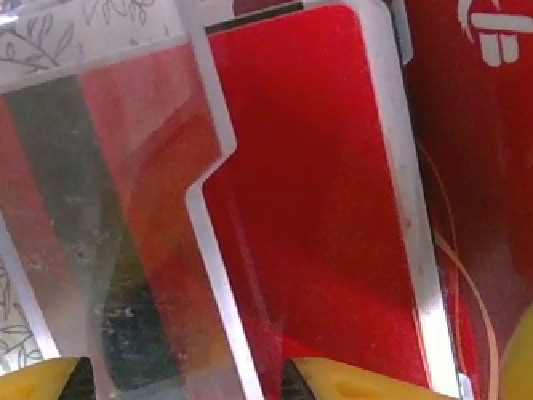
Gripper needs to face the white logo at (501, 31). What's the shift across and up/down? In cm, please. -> right 3.9 cm, then up 5.2 cm
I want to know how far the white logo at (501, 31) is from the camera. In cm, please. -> around 7.8 cm
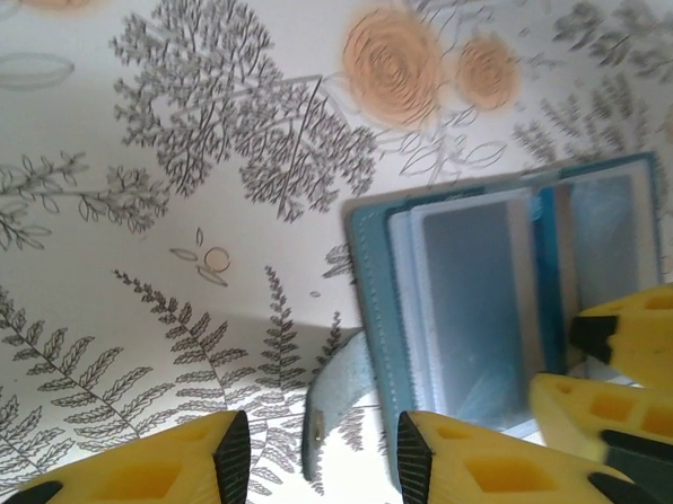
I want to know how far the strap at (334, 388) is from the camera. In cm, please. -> around 14.8 cm
